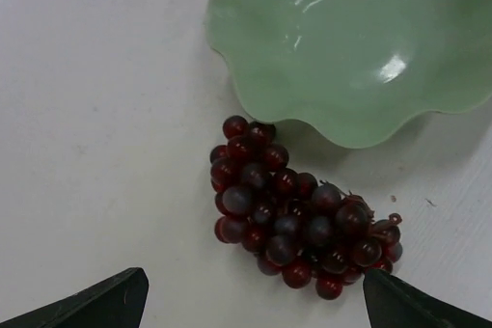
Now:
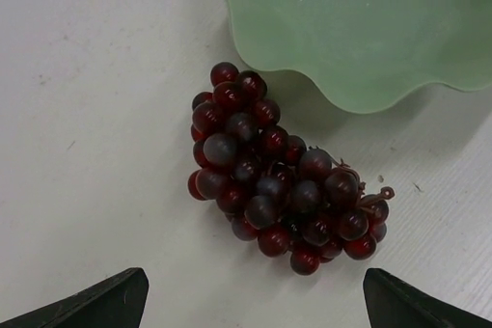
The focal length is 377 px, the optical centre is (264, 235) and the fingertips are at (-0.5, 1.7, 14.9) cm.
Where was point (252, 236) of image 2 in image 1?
[276, 271]
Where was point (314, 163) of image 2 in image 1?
[324, 199]
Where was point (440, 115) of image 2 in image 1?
[443, 130]
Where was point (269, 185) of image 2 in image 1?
[286, 223]
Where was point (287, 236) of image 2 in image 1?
[308, 268]
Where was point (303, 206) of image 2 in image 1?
[319, 241]
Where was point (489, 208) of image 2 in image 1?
out of view
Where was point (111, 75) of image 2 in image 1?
[137, 137]
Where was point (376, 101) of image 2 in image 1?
[375, 134]
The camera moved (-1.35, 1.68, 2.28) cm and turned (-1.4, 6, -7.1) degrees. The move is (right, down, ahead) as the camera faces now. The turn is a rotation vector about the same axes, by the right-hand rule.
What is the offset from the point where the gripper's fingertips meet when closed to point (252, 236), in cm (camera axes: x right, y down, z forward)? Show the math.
In image 1: (276, 271)
Lens distortion: small
Without the rotation = (276, 271) rotated by (1.4, -6, 7.1) degrees = (233, 261)
Shift in y = 261 - 236 = 25 px
Pixels from centre = 261 - 235 = 26 px
Depth = (focal length · move down - pixels from centre · move ahead) / shift = (377 · 1.68 - 26 · 2.28) / 25 = (633.36 - 59.28) / 25 = 574.08 / 25 = 23.0 cm
Right of the camera = (x - centre x) · depth / focal length = (252 - 264) · 23.0 / 377 = -0.7 cm
Down from the camera = (y - centre y) · depth / focal length = (236 - 235) · 23.0 / 377 = 0.1 cm
From the fingertips = (right, down, depth) - fingertips = (-0.7, 0.1, 23.0) - (-0.5, 1.7, 14.9) = (-0.2, -1.6, 8.1) cm
If I closed now, would that point be between the fingertips? no
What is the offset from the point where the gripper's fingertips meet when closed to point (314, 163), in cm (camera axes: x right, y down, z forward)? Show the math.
In image 1: (324, 199)
Lens distortion: small
Without the rotation = (324, 199) rotated by (1.4, -6, 7.1) degrees = (289, 195)
Shift in y = 195 - 163 = 32 px
Pixels from centre = 195 - 235 = -40 px
Depth = (focal length · move down - pixels from centre · move ahead) / shift = (377 · 1.68 - (-40) · 2.28) / 32 = (633.36 - (-91.2)) / 32 = 724.56 / 32 = 22.6 cm
Right of the camera = (x - centre x) · depth / focal length = (314 - 264) · 22.6 / 377 = 3.0 cm
Down from the camera = (y - centre y) · depth / focal length = (163 - 235) · 22.6 / 377 = -4.3 cm
From the fingertips = (right, down, depth) - fingertips = (3.0, -4.3, 22.6) - (-0.5, 1.7, 14.9) = (3.5, -6.0, 7.7) cm
If I closed now, would that point be between the fingertips? no
